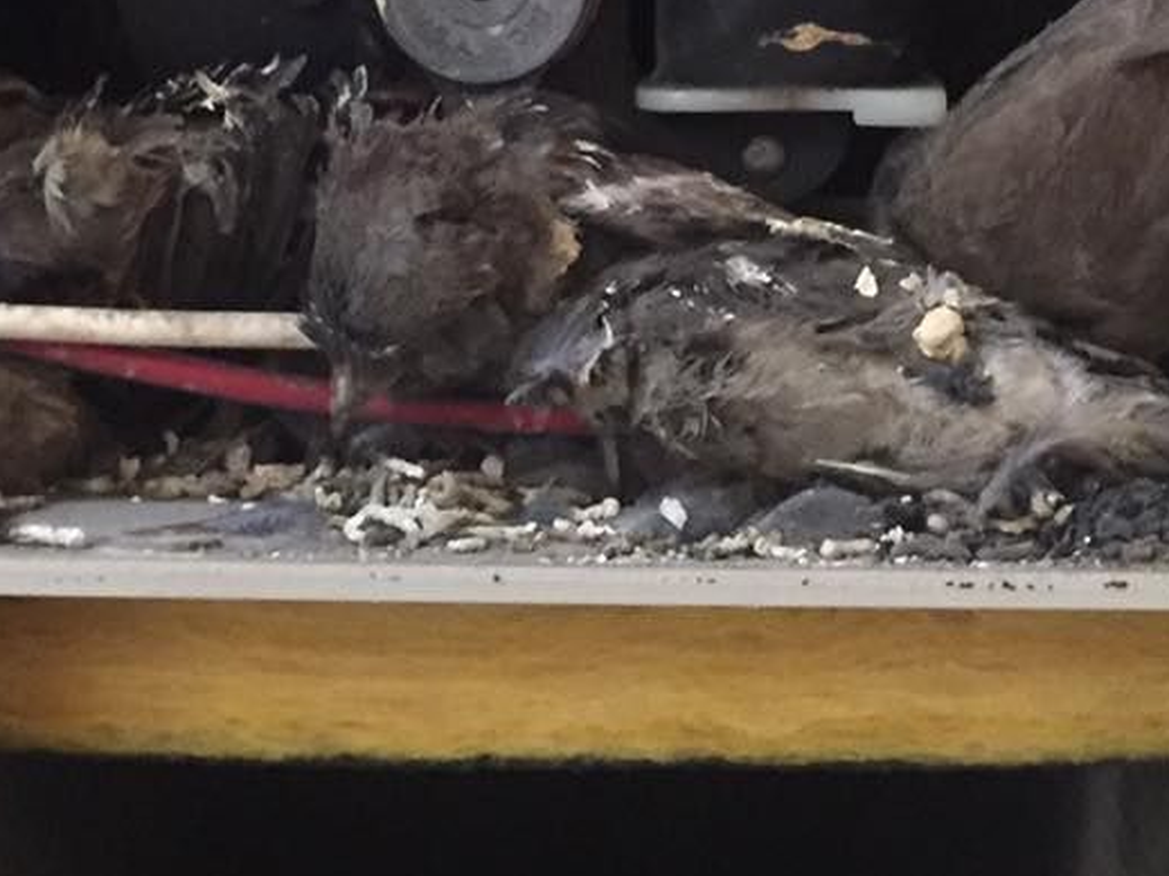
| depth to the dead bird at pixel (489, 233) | 0.69 metres |
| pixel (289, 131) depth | 0.74 metres |
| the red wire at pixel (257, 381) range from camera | 0.71 metres |
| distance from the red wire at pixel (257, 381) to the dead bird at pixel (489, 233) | 0.05 metres |
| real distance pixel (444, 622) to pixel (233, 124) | 0.12 metres |
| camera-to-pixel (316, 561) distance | 0.64 metres |
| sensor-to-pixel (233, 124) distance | 0.73 metres |
